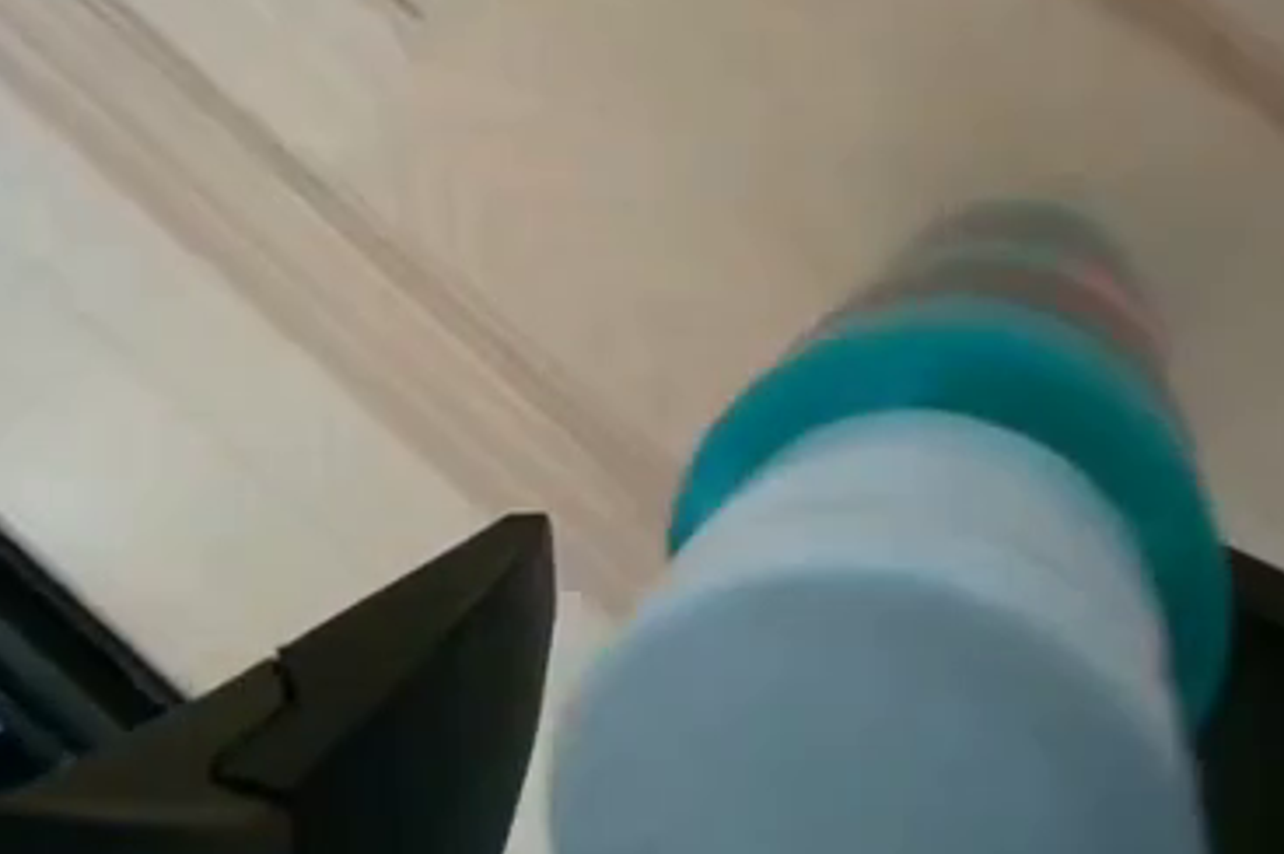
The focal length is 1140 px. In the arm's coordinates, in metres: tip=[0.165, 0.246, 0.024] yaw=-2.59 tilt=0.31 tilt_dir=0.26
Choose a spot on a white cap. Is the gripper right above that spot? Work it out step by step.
White cap: at (855, 750)
Going straight down, the gripper lands at: (852, 567)
Error right in the image ≈ 0.010 m
Error up in the image ≈ 0.015 m (measured in the arm's xy plane; from this camera angle, the point appears below the landing spot)
Image right, in the arm's axes = (cos(yaw), sin(yaw)) = (cos(-2.59), sin(-2.59)) = (-0.852, -0.524)
Image up, in the arm's axes = (-sin(yaw), cos(yaw)) = (0.524, -0.852)
Move = error right × image right + error up × image up = 0.010 × (-0.852, -0.524) + 0.015 × (0.524, -0.852) = (-0.001, -0.018) m
New position = tip + move = (0.165, 0.246) + (-0.001, -0.018) = (0.164, 0.228) m
Length of the move = √((-0.001)² + (-0.018)²) = 0.018 m
Lined up (within 0.02 m)? 0.018 < 0.02, so yes
